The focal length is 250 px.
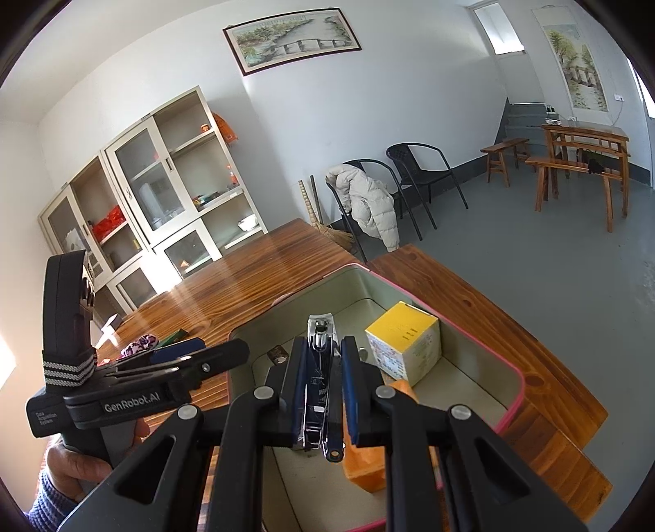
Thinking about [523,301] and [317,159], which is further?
[317,159]

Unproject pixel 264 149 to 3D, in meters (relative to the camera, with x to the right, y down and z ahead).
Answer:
(-0.488, -1.114, 1.898)

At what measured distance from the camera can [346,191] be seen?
1943 mm

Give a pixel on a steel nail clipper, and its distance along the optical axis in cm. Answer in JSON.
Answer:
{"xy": [319, 327], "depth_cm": 11.1}

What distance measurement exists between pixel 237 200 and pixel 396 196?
4.943 ft

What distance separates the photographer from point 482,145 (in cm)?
261.4

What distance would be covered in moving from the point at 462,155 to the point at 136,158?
11.233 feet

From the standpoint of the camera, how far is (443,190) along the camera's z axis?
2.624 m

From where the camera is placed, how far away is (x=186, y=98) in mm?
1259

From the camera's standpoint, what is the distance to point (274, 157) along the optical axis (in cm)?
195.1

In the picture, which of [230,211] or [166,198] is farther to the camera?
[230,211]

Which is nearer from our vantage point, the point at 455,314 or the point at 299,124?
the point at 455,314

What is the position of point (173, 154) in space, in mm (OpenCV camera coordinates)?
(-1079, -914, 1438)

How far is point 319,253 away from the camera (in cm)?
52.8

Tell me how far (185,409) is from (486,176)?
3.696 m

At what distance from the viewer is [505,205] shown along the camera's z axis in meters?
1.891

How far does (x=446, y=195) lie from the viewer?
2565 millimetres

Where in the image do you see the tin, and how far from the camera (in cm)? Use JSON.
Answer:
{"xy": [512, 409], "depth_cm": 10.5}

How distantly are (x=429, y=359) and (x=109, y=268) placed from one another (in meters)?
2.110

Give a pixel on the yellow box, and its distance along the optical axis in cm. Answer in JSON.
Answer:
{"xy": [405, 348], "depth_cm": 17.7}
